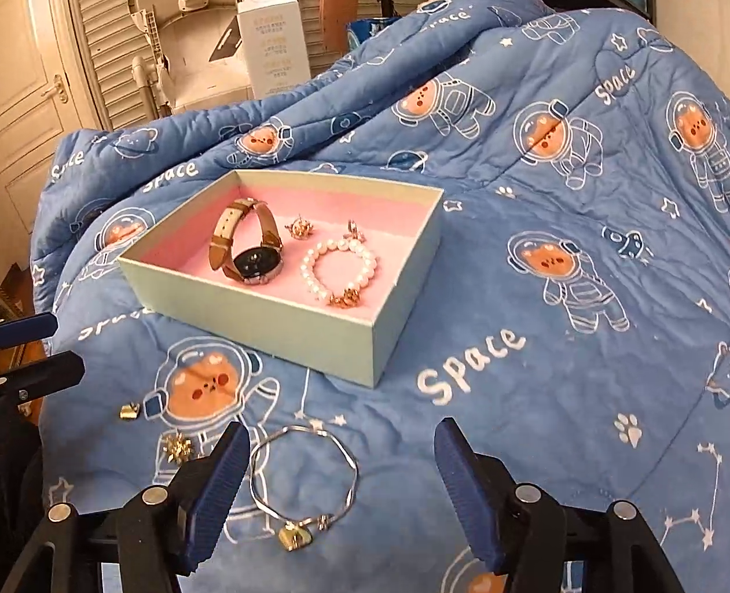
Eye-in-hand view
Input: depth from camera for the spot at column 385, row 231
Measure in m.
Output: 0.296 m.
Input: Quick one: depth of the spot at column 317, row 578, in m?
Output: 0.111 m.
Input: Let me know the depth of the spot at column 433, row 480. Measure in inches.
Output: 5.7 in.
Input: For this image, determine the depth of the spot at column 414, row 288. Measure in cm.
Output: 21.9 cm.
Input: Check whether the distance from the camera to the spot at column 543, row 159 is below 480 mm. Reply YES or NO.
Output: YES.
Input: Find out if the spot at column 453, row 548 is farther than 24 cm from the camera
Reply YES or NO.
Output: NO.
